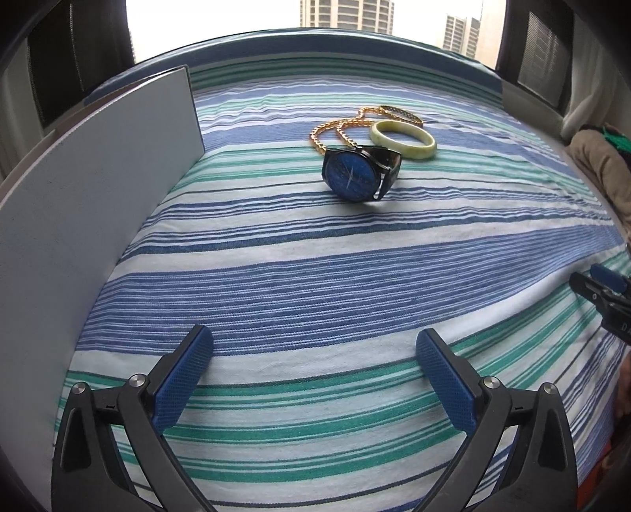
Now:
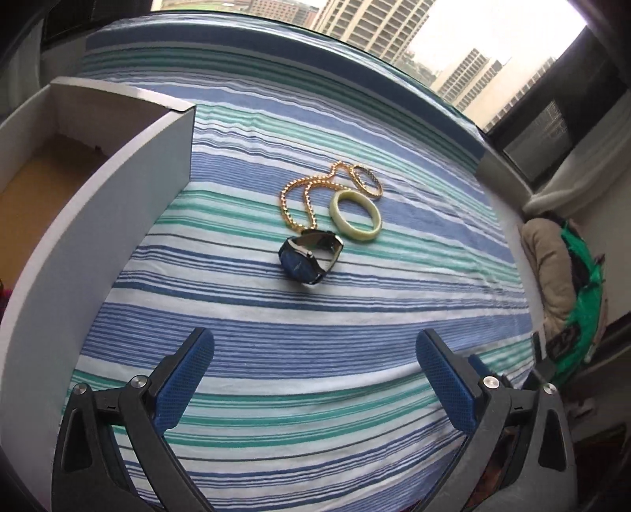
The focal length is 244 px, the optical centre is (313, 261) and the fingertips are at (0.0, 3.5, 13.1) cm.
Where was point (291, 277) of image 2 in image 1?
[347, 199]
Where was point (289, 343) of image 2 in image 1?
[369, 278]
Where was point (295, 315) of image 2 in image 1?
[367, 239]
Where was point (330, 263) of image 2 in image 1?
[392, 171]
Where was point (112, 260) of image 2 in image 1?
[114, 236]
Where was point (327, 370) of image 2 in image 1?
[441, 309]
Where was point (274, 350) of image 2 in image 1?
[348, 292]
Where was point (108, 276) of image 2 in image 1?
[110, 253]
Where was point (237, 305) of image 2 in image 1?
[278, 243]
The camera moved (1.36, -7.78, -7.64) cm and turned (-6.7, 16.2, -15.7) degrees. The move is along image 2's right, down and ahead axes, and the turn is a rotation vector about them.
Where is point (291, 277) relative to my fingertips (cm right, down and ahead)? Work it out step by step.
Match in image 1: (347, 199)
Lens distortion: small
Without the rotation = (347, 199) rotated by (6.7, -16.2, 15.7) degrees = (298, 171)
Parallax in y = 171 - 277 = -106 px
Pixels from centre = 171 - 261 = -90 px
Depth = (focal length * move down - pixels from centre * move ahead) / parallax = (244 * (-7.78) - (-90) * (-7.64)) / (-106) = (-1898.32 - 687.6) / (-106) = -2585.92 / (-106) = 24.4 cm
Right of the camera = (x - centre x) * depth / focal length = (291 - 313) * 24.4 / 244 = -2.2 cm
Down from the camera = (y - centre y) * depth / focal length = (277 - 261) * 24.4 / 244 = 1.6 cm
From the fingertips = (right, down, depth) - fingertips = (-2.2, 1.6, 24.4) - (0.0, 3.5, 13.1) = (-2.2, -1.9, 11.3) cm
Between the fingers? no
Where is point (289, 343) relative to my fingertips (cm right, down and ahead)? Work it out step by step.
Match in image 1: (369, 278)
Lens distortion: small
Without the rotation = (369, 278) rotated by (6.7, -16.2, 15.7) degrees = (297, 254)
Parallax in y = 254 - 343 = -89 px
Pixels from centre = 254 - 261 = -7 px
Depth = (focal length * move down - pixels from centre * move ahead) / parallax = (244 * (-7.78) - (-7) * (-7.64)) / (-89) = (-1898.32 - 53.48) / (-89) = -1951.8 / (-89) = 21.9 cm
Right of the camera ~ -2.2 cm
Down from the camera ~ 7.7 cm
From the fingertips = (right, down, depth) - fingertips = (-2.2, 7.7, 21.9) - (0.0, 3.5, 13.1) = (-2.2, 4.2, 8.8) cm
Between the fingers? no
